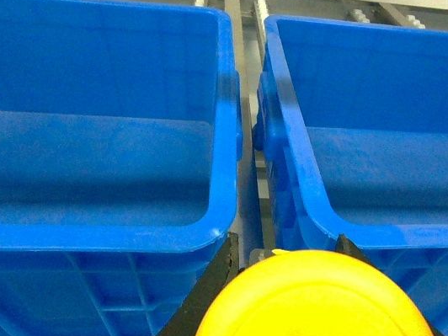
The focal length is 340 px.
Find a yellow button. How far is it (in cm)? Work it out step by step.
Location: (317, 312)
Opposite edges: (209, 307), (417, 307)
Size in the image = 417 - 209 = 208 px
Physical size: about 4.4 cm
Depth = focal length * physical size / size in the image = 340 * 4.4 / 208 = 7.2 cm
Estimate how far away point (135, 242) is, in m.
0.161
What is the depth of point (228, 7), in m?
0.824
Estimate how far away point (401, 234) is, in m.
0.183
